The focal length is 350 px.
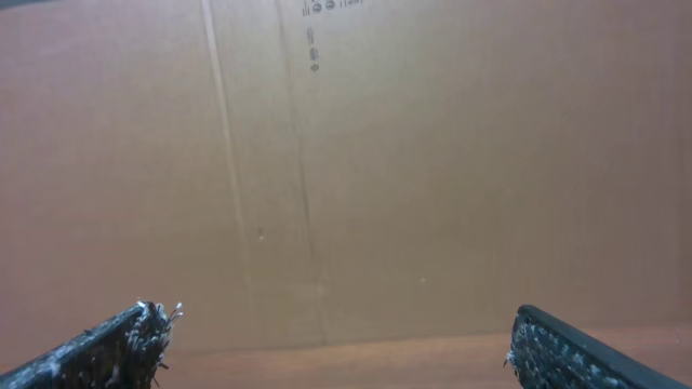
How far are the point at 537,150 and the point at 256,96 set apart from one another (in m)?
0.500

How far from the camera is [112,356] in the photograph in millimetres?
73

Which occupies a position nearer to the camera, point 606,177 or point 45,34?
point 606,177

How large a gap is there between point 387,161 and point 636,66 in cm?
41.5

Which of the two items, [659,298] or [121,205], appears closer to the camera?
[659,298]

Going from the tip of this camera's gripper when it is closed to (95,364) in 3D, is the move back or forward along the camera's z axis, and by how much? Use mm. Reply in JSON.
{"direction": "back", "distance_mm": 26}

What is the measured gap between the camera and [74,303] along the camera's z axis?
0.758 m

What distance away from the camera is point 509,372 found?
0.505 metres

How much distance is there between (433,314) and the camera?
63.3 cm

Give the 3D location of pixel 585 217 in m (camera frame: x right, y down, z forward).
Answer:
(0.403, 0.041, 0.577)

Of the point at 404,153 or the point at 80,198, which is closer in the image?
the point at 404,153

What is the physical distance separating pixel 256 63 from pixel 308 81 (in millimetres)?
105

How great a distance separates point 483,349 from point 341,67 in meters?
0.536

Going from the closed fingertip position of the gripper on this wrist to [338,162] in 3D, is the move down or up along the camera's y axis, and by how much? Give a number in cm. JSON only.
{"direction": "up", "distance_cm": 9.0}

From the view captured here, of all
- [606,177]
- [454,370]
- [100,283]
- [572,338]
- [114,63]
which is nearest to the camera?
[572,338]

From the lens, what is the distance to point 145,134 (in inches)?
27.29

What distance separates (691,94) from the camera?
0.538 m

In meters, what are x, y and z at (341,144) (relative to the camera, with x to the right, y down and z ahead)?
(-0.003, -0.087, 0.632)

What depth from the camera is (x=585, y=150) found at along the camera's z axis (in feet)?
1.864

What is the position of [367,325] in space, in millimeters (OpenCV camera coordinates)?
(46, 249, 656)

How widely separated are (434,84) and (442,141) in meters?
0.097

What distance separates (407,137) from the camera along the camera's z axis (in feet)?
2.007

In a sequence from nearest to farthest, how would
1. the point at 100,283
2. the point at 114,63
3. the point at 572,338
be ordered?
the point at 572,338, the point at 114,63, the point at 100,283

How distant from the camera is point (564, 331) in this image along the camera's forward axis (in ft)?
0.250

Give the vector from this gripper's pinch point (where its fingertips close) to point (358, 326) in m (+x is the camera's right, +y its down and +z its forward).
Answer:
(0.030, 0.217, 0.564)

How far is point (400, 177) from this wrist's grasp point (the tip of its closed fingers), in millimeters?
539

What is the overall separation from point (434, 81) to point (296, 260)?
1.336 feet
